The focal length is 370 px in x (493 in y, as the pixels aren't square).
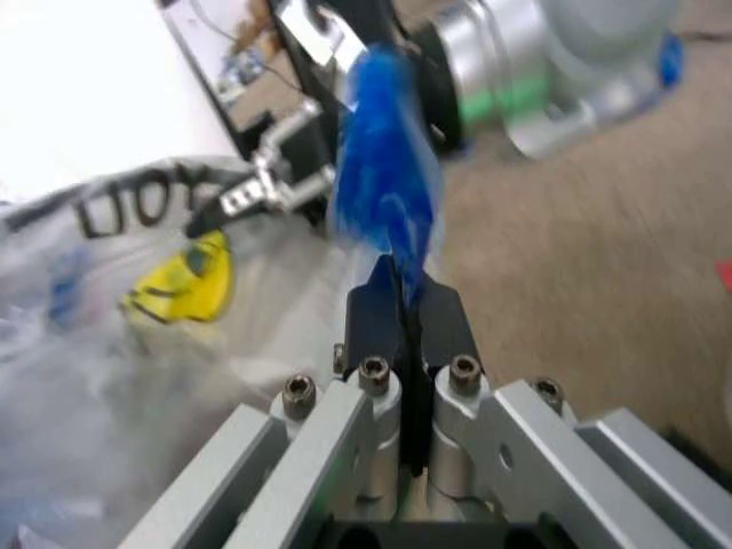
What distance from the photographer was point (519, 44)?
0.222 m

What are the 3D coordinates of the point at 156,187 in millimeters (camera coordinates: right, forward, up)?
(-133, 236, 44)

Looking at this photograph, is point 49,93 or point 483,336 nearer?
point 49,93

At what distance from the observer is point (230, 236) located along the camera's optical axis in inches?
9.81

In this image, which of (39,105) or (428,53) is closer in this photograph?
(428,53)

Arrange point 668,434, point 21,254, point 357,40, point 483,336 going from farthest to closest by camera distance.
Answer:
point 483,336
point 668,434
point 357,40
point 21,254

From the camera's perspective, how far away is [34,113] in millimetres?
434

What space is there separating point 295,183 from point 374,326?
15.4 cm

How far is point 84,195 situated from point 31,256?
37mm

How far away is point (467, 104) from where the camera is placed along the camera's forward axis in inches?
9.14

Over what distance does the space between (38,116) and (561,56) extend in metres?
0.551

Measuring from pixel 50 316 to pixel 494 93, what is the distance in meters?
0.261

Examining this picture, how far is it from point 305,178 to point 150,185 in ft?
0.322

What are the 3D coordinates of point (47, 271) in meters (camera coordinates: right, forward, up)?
(-0.161, 0.188, 0.003)

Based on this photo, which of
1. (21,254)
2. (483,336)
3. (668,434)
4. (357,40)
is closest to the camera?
(21,254)

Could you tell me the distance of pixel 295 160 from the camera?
0.236 m

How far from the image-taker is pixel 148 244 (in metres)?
0.234

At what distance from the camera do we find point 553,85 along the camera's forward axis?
232mm

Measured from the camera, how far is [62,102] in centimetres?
46.4

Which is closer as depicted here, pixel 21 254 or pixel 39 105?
pixel 21 254

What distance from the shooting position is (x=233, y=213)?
250 mm

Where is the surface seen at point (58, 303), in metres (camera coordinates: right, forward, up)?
(-0.154, 0.186, -0.009)

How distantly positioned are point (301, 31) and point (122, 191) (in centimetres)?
13.2
